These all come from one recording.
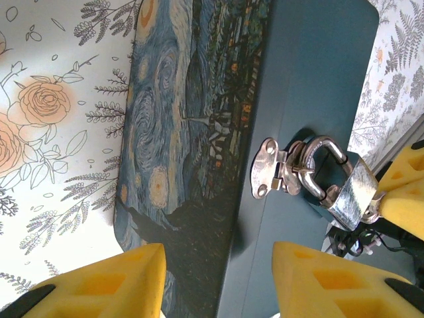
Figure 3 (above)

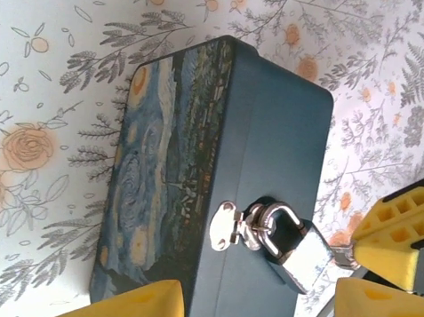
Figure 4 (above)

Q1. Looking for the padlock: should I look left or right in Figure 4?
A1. Right

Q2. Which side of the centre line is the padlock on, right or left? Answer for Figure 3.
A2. Right

